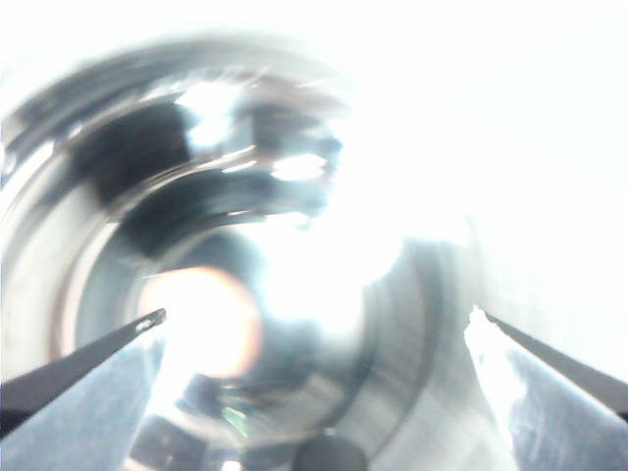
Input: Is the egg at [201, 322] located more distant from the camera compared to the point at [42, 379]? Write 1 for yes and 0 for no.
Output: 1
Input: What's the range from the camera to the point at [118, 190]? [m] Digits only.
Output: 0.259
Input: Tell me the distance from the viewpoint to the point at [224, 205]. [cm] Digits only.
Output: 30.0
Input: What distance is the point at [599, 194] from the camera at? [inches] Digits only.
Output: 14.7
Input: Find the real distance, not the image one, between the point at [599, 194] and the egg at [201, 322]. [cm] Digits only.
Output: 33.5
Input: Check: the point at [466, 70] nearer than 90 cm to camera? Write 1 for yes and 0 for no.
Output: 1
